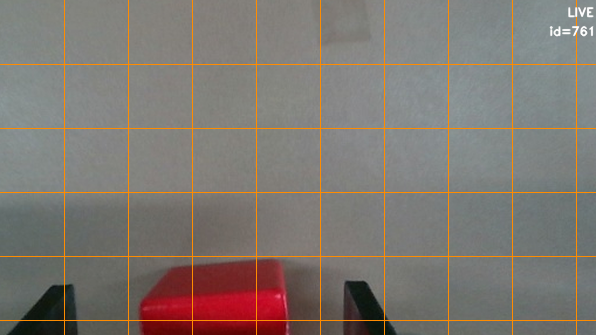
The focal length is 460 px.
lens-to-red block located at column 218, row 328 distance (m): 0.149
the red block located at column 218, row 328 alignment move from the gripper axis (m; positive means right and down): [0.003, 0.005]
